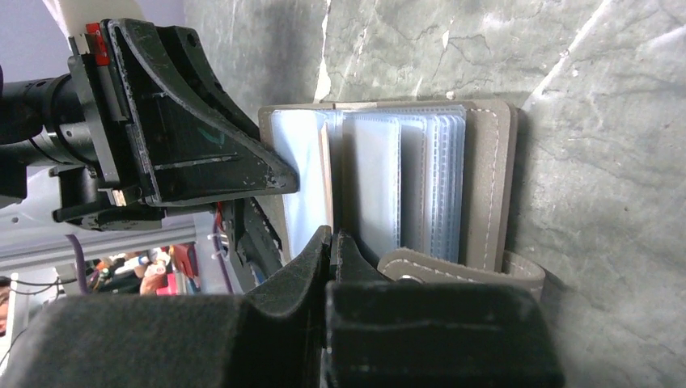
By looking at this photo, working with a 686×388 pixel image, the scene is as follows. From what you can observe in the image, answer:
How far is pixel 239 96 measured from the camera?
32.9 centimetres

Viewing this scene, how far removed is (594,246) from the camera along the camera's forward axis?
0.264 ft

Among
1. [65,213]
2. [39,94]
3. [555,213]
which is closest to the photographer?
[555,213]

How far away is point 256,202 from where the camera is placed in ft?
1.052

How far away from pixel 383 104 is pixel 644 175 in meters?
0.088

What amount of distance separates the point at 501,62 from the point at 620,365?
0.079 metres

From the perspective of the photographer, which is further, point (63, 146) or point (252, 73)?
point (252, 73)

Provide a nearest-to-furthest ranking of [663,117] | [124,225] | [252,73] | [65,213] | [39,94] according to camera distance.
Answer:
[663,117]
[39,94]
[252,73]
[65,213]
[124,225]

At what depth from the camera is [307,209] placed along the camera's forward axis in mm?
194

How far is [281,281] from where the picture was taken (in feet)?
0.293

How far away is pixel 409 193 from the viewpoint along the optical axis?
11.4cm

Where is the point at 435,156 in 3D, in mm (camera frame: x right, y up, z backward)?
(25, 10, -100)

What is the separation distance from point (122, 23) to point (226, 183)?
0.095 metres

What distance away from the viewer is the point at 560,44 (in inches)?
3.21

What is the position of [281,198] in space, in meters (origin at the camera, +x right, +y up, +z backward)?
(-0.045, -0.004, -0.234)

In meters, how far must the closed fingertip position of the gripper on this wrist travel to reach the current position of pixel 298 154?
0.061

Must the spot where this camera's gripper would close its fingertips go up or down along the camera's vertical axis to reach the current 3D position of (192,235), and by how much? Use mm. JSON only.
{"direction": "down", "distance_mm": 72}

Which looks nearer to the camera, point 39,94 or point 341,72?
point 341,72

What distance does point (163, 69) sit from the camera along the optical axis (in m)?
0.186

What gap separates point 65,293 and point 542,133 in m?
1.036

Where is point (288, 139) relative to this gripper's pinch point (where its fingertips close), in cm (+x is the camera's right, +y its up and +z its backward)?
(-2.8, 4.8, -4.5)

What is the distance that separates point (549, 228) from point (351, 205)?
0.076m

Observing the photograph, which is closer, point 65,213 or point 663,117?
point 663,117

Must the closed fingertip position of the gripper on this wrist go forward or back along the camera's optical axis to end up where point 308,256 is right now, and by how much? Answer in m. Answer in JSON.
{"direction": "back", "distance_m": 0.039}

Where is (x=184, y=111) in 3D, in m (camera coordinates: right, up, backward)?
(-0.093, 0.045, -0.198)

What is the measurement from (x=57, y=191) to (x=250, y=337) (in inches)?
15.88

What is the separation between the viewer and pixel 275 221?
0.276 m
